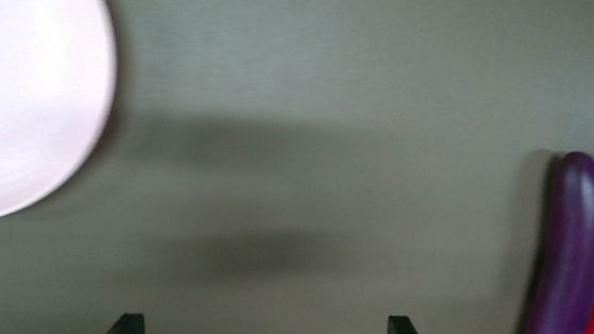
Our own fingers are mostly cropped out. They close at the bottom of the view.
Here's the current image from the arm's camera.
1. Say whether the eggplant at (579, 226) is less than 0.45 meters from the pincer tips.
Yes
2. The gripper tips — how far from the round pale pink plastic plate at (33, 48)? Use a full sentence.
The Euclidean distance from the gripper fingertips to the round pale pink plastic plate at (33, 48) is 8.3 inches.
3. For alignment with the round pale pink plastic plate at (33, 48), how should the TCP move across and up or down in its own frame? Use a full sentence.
The sideways and vertical offset from the gripper's axis to the round pale pink plastic plate at (33, 48) is 5.7 inches left and 4.9 inches up.
